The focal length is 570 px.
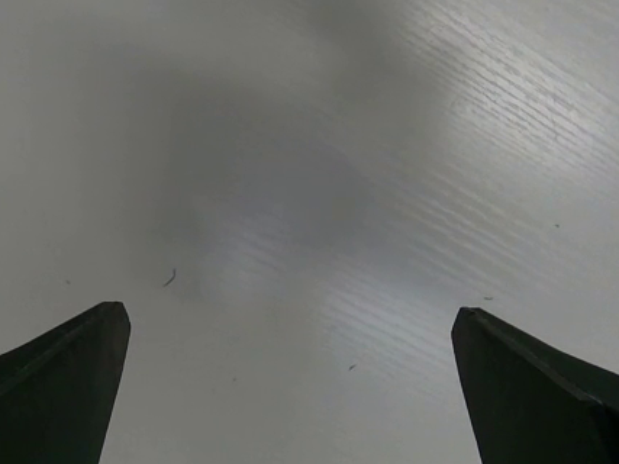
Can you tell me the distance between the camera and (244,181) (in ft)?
0.76

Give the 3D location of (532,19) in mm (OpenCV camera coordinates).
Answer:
(78, -74, 200)

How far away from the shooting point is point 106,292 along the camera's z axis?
0.26m

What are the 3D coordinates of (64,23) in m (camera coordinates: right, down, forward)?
(-0.094, -0.080, 0.216)

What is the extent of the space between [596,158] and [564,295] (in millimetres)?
57

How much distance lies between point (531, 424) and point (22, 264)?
23.0 centimetres

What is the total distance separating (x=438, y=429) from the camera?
264mm

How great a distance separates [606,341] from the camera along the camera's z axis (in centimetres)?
24.0

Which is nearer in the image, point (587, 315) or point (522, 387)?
point (522, 387)

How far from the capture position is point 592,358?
243 mm

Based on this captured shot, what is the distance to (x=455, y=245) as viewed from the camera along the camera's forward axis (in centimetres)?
23.2

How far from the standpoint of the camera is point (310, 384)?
263mm

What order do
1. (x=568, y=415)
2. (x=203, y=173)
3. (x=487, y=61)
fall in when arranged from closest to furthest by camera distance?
1. (x=568, y=415)
2. (x=487, y=61)
3. (x=203, y=173)

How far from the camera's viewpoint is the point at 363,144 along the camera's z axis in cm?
22.1

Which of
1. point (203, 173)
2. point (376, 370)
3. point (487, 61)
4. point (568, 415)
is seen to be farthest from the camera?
point (376, 370)

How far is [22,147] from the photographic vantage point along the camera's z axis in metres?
0.23

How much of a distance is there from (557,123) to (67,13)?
188 millimetres

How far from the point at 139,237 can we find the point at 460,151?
13.7 cm

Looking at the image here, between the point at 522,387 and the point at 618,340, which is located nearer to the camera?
the point at 522,387

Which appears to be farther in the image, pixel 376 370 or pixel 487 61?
pixel 376 370

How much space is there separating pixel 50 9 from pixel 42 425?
6.84 inches

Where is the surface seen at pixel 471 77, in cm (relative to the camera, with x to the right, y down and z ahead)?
(5.9, -5.6, 20.9)

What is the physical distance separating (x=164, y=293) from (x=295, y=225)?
0.224 feet
